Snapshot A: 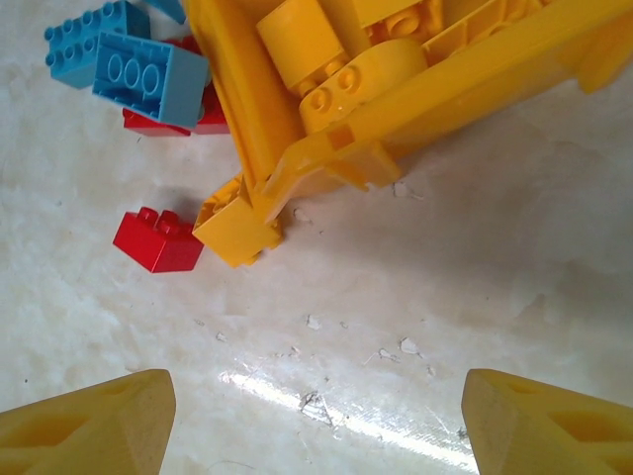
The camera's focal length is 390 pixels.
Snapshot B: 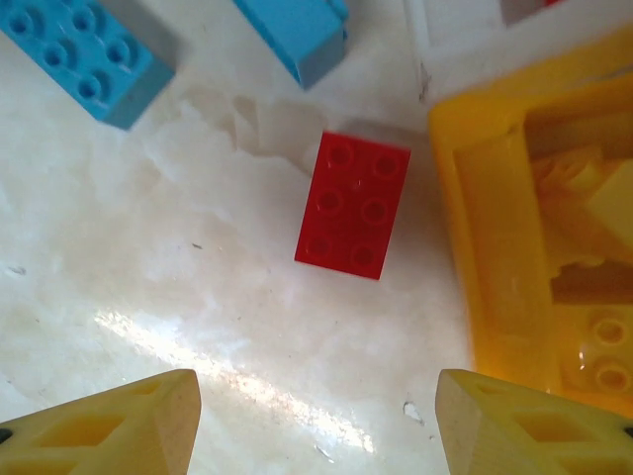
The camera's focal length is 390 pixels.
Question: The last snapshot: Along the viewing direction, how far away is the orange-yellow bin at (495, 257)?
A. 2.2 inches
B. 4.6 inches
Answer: B.

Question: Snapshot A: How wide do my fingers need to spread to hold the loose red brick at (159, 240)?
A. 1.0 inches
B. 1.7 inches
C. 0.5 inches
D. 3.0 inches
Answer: B.

